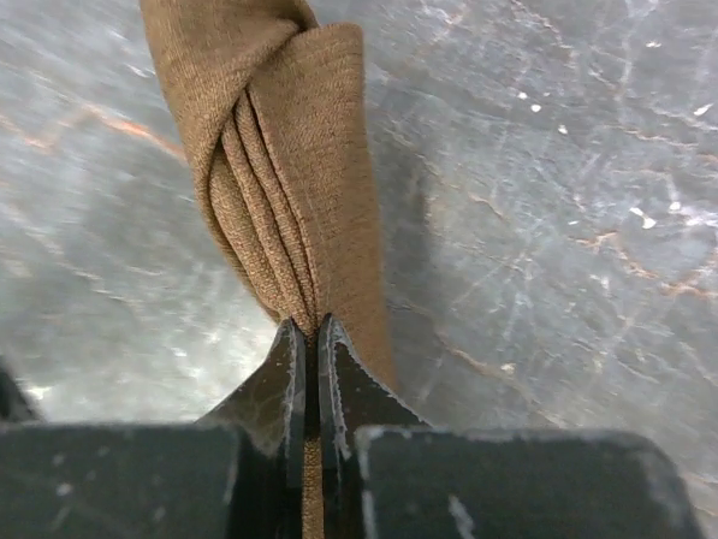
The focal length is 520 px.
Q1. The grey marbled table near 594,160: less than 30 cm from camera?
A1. Yes

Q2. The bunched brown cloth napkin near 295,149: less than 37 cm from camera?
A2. Yes

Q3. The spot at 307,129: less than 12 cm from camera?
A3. No

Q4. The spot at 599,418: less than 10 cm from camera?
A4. No

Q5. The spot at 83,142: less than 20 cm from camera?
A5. No

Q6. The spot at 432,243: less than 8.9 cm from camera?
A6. No

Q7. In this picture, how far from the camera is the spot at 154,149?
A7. 25.0 cm

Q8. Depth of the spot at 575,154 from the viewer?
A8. 20.5 cm

